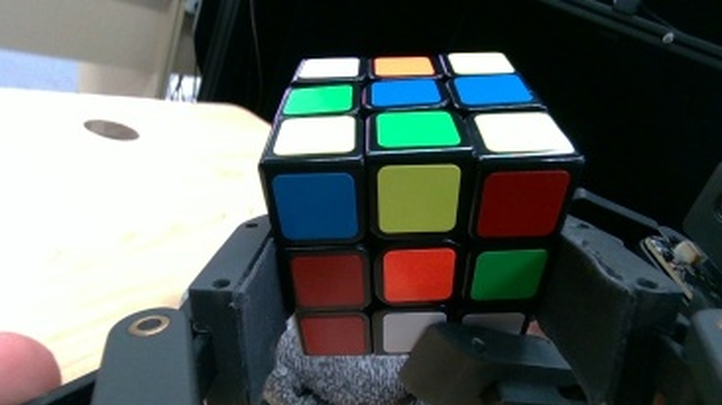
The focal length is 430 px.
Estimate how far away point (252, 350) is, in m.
0.080
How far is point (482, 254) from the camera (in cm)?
8.6
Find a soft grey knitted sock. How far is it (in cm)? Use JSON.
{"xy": [337, 398], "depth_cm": 20.3}
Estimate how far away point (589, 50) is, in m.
1.132
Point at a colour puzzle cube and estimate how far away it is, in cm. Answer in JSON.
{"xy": [421, 166], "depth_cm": 7.6}
